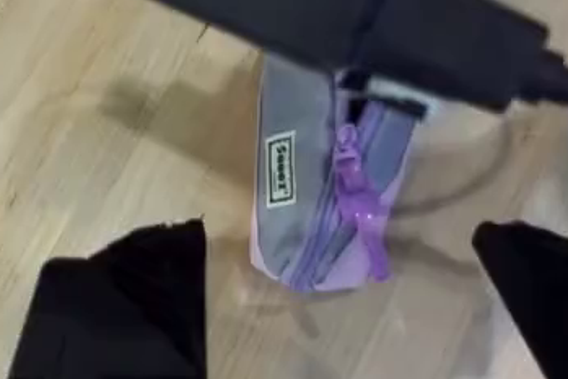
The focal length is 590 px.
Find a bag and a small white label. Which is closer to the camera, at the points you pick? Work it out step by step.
Bag: pixel (332, 134), depth ≈ 28.2 cm
Small white label: pixel (282, 196), depth ≈ 31.1 cm
Compare the depths: 28.2 < 31.1
Answer: bag
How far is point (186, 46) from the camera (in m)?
0.40
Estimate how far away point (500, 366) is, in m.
0.34
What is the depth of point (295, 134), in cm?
30.4
